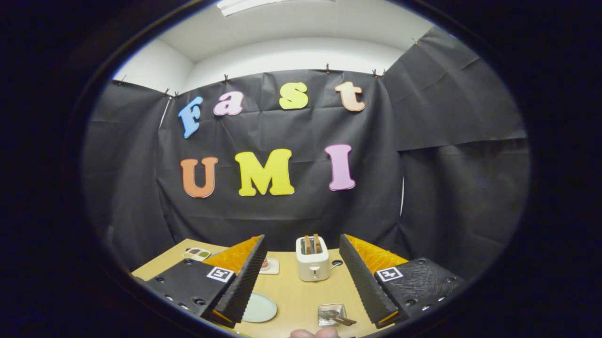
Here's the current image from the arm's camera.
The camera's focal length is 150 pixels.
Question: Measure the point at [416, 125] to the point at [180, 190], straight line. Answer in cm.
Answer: ~159.5 centimeters.

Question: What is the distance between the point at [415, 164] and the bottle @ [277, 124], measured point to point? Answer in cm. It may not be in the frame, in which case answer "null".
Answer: null

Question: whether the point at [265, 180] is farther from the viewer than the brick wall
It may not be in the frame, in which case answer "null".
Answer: null

